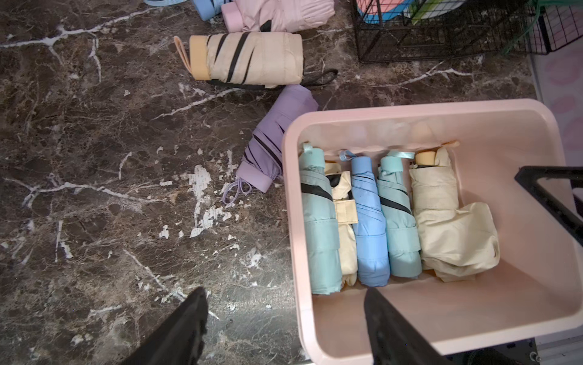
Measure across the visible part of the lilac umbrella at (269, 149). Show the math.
Physical size ~ 17.8 cm
Opposite edges: (244, 194), (304, 87)
Size in pixels = sqrt((304 - 244)**2 + (194 - 87)**2) = 123 px
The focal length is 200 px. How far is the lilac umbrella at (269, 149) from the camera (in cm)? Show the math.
Depth = focal length * physical size / size in pixels = 200 * 17.8 / 123 = 28.9 cm
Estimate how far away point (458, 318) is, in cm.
21.4
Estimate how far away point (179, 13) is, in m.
0.344
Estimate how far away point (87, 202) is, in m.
0.303
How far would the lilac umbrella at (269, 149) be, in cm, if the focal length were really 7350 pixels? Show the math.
Depth = focal length * physical size / size in pixels = 7350 * 17.8 / 123 = 1063.7 cm
